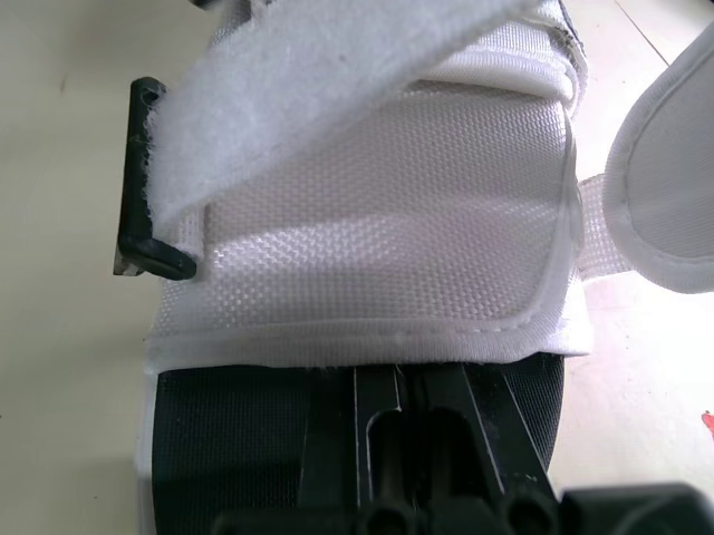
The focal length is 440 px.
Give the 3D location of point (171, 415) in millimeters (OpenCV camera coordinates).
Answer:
(-37, 29, 85)

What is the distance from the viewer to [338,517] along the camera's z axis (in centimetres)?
5.1

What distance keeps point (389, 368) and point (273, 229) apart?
29 millimetres

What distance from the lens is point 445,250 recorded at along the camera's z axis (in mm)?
75

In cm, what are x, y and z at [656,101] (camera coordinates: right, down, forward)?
(6.7, -3.8, 9.7)

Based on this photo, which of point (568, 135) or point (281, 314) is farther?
point (568, 135)

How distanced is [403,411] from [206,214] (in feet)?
0.15

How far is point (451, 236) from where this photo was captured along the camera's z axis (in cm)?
7.6

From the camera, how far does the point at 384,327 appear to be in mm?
67

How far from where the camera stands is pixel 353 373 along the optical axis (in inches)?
2.69

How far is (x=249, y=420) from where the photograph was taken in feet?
0.27

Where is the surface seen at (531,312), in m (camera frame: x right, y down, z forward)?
(0.030, 0.008, 0.077)

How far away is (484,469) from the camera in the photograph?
57 millimetres

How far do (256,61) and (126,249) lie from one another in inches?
1.52

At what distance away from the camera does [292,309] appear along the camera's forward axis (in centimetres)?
6.9

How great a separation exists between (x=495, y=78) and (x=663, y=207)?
0.05 meters

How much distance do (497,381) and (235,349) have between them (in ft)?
0.14

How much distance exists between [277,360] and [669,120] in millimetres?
99

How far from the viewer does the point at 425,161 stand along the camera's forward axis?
0.262 feet
